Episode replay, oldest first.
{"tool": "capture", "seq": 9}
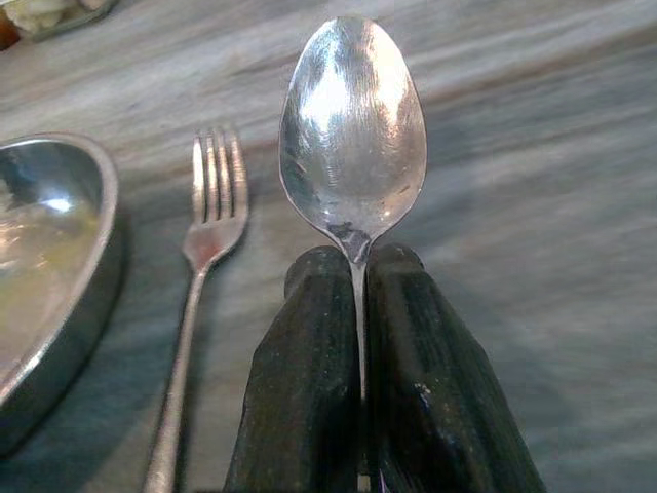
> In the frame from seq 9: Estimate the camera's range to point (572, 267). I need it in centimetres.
Maybe 10.7 cm.
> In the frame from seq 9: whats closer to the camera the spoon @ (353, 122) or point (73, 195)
The spoon @ (353, 122) is closer to the camera.
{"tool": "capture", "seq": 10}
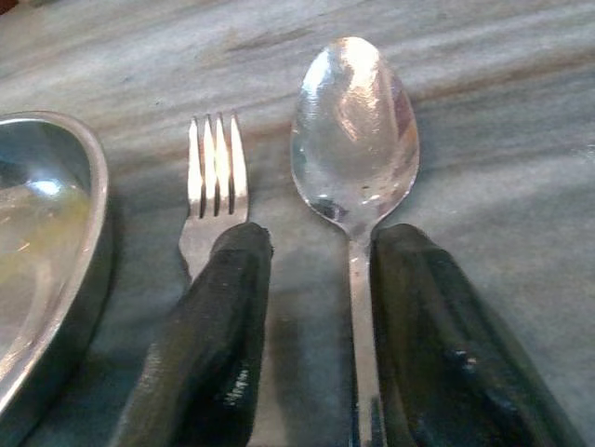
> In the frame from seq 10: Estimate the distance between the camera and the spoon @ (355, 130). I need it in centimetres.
12.0 cm, roughly.
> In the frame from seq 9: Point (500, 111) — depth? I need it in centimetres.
The depth is 14.9 cm.
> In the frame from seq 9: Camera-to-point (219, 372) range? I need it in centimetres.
Around 11.3 cm.
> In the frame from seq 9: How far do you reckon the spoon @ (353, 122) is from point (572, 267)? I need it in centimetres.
Around 6.9 cm, point to point.
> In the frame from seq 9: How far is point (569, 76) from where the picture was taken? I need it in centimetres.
14.9 cm, roughly.
